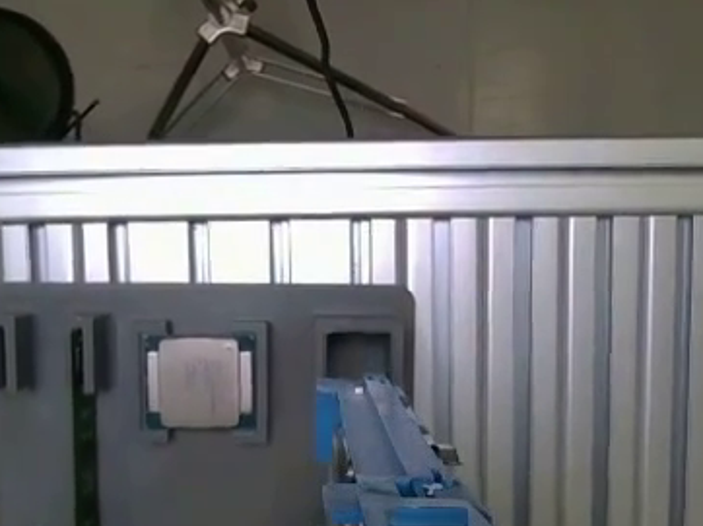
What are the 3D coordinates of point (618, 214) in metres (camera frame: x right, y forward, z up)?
(0.132, 0.382, 0.024)

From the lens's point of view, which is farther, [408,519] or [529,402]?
[529,402]

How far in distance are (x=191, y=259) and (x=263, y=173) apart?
5.5 centimetres

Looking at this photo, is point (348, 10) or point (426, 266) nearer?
point (426, 266)

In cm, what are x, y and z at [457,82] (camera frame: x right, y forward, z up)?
(16.5, 121.7, 28.0)

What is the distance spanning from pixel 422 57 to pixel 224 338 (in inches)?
37.23

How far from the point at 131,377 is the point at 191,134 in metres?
0.832

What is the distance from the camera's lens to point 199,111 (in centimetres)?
114.0

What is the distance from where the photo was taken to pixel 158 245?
1.221 feet

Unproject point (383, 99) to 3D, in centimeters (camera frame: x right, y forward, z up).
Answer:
(4.4, 108.7, 22.7)

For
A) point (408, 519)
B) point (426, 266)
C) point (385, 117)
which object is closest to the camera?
point (408, 519)

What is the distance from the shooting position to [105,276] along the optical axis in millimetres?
370

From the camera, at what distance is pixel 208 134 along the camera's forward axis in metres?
1.146

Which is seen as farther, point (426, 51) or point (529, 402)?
point (426, 51)

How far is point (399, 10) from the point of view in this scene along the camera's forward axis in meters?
1.212

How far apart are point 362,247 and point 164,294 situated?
9.9 cm

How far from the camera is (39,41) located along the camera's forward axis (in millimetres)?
1169

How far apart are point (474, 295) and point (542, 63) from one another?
93.6 cm

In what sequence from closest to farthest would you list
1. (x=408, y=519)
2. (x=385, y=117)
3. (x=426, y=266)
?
(x=408, y=519) → (x=426, y=266) → (x=385, y=117)

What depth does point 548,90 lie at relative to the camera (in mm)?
1222

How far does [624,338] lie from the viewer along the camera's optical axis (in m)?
0.380

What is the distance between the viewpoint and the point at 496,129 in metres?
1.220

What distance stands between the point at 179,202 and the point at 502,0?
3.211 ft
